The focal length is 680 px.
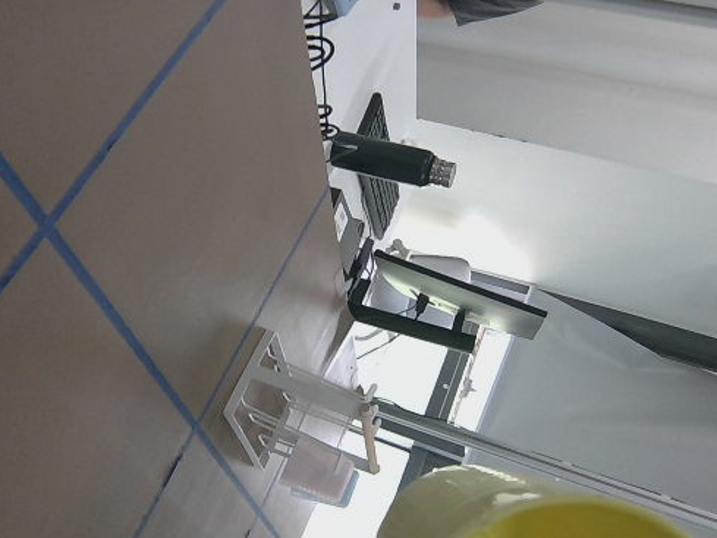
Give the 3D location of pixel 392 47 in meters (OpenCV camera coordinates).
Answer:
(0.070, -0.463, 1.435)

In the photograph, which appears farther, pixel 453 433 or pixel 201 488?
pixel 453 433

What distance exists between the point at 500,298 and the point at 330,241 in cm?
31.9

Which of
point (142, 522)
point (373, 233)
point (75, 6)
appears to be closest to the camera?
point (75, 6)

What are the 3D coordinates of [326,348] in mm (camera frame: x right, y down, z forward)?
(-58, 143, 1226)

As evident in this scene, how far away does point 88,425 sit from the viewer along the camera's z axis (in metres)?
0.579

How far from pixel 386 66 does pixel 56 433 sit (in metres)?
1.098

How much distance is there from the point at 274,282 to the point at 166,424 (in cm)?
25.5

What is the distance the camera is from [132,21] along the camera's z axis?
0.490 metres

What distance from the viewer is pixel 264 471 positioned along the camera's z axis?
109.1 centimetres

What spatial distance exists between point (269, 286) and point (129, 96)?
0.407 metres

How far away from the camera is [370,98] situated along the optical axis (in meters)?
1.391

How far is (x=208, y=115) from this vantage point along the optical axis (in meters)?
0.624

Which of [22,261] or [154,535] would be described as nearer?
[22,261]

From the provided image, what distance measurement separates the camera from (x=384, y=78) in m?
1.449

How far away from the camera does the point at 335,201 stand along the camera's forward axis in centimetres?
115.4

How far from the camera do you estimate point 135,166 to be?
0.541 m

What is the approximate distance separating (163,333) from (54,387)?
0.476ft

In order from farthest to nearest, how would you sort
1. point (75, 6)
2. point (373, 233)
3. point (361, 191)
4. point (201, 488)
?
point (373, 233) → point (361, 191) → point (201, 488) → point (75, 6)

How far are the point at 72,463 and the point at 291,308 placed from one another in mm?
452

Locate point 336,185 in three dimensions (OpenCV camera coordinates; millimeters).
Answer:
(-43, -164, 1339)

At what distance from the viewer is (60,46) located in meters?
0.431

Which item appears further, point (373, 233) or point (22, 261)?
point (373, 233)
